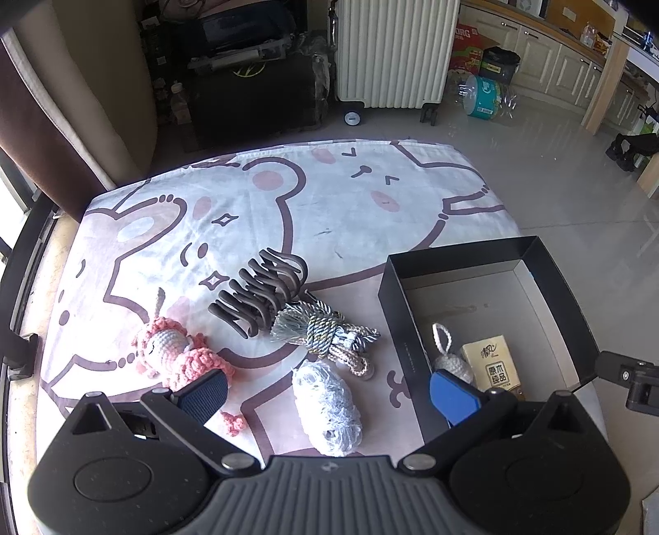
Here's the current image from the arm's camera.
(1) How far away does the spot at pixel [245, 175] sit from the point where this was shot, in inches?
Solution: That's 17.1 inches.
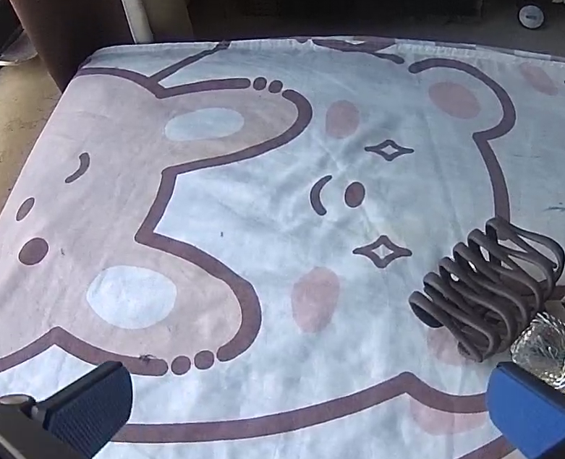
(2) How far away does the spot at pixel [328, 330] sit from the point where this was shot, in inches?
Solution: That's 12.5 inches.
